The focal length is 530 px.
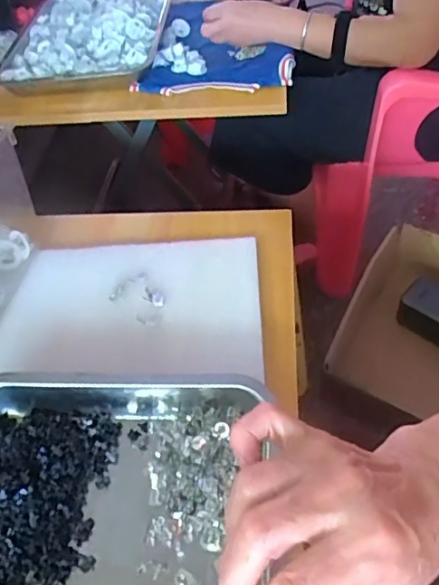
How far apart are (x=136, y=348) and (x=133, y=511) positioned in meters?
0.152

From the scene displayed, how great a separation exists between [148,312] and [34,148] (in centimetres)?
107.4

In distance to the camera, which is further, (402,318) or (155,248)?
(402,318)

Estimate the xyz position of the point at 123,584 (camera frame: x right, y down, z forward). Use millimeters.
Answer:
(-68, 206, 396)

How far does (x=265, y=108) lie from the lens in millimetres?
810

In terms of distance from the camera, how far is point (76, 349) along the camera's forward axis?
0.536 metres

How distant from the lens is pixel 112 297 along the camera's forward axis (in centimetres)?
56.5

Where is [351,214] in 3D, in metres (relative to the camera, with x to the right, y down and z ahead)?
(0.284, -0.169, 1.139)

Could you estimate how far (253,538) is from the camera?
246 mm

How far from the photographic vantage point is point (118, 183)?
1551 mm

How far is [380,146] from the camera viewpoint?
3.112ft

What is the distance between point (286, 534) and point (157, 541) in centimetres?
19.4

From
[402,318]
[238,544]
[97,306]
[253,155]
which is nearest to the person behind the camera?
[238,544]

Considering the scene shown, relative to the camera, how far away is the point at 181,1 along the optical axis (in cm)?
106.3

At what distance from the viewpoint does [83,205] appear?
1.603 m

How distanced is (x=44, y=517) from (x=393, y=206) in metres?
1.247

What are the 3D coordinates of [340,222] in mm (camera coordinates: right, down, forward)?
(265, -154, 1162)

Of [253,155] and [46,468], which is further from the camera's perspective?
[253,155]

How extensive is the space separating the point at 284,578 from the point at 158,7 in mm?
1011

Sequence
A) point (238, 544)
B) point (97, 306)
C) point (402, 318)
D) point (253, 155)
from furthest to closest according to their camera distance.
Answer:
point (253, 155) → point (402, 318) → point (97, 306) → point (238, 544)

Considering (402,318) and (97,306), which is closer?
(97,306)

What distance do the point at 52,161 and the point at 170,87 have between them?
730mm

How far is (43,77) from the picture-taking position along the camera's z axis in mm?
856
